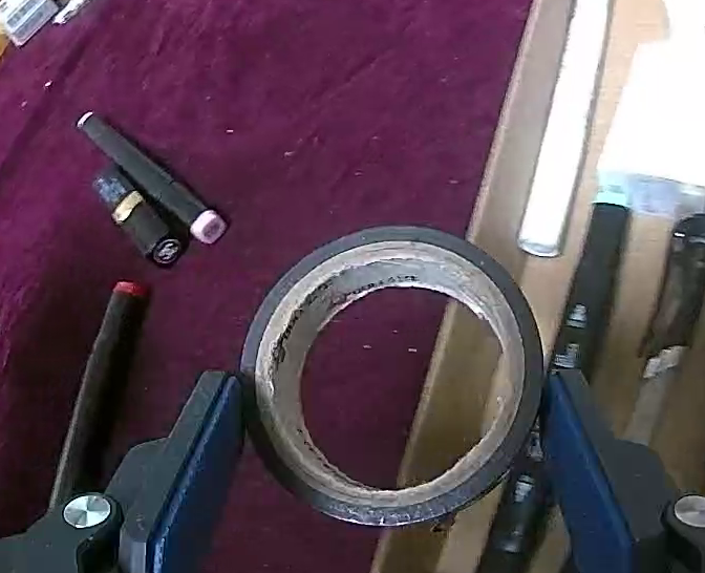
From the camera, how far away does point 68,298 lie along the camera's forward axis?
0.317 meters

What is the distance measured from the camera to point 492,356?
207 millimetres

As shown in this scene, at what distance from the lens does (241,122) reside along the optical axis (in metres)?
0.317

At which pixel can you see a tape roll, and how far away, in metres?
(389, 374), 0.232 metres

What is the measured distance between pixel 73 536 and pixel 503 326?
8.0 centimetres

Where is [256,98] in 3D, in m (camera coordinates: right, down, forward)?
(-0.050, -0.096, 0.320)

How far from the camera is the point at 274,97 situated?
12.39 inches

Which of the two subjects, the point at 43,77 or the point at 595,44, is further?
the point at 43,77

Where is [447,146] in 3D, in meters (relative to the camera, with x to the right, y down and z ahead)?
(0.039, -0.058, 0.260)

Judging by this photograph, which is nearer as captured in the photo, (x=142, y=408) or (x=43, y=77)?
(x=142, y=408)

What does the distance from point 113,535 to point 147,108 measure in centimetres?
32.2

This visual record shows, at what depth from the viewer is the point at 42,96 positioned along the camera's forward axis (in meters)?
0.419

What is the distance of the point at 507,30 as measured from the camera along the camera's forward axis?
27.2 centimetres

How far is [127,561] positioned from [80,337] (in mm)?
255

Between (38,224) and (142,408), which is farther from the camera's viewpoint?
(38,224)

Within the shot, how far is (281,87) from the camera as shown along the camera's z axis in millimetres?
316

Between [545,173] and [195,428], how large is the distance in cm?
16.7

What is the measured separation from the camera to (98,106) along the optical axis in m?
0.378
